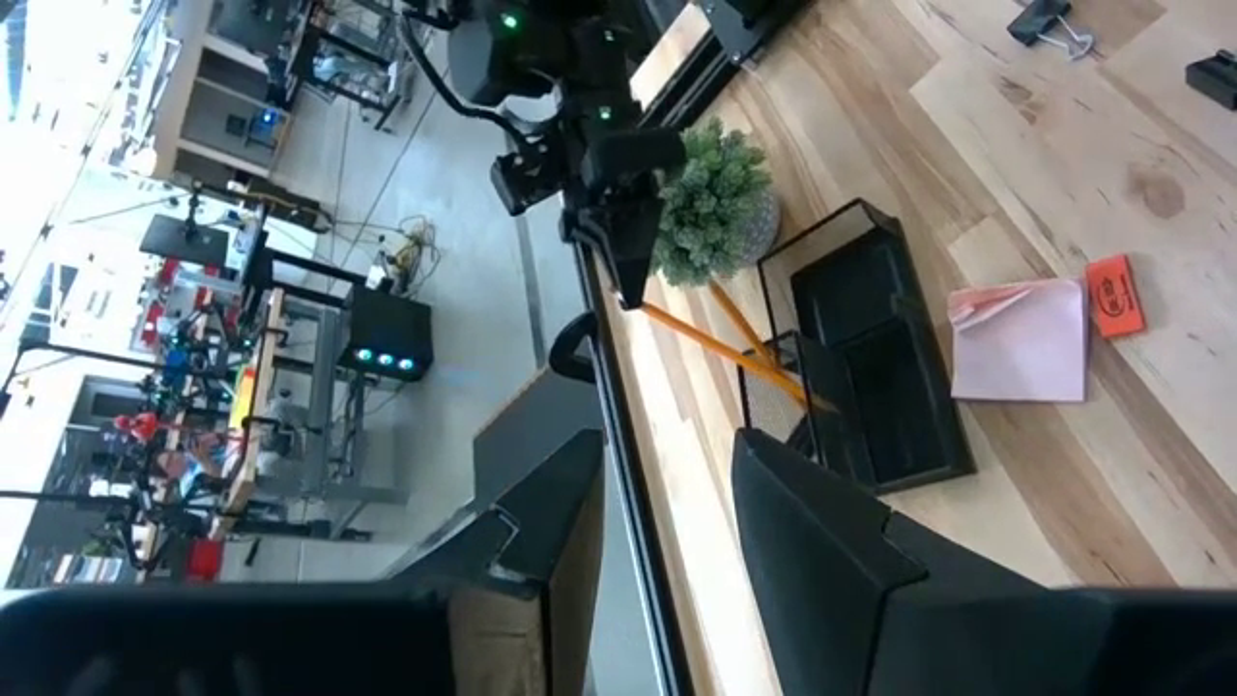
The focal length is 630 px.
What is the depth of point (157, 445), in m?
3.373
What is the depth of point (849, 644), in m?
0.065
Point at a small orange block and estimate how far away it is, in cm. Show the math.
Position in the image: (1110, 279)
Edge pixels: (1102, 259), (1123, 334)
Apparent span = sqrt((1123 - 1102)^2 + (334 - 259)^2) = 78 px
Real span ≈ 4.7 cm
Depth = focal length * real span / apparent span = 630 * 4.7 / 78 = 38.0 cm
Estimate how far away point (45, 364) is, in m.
3.674
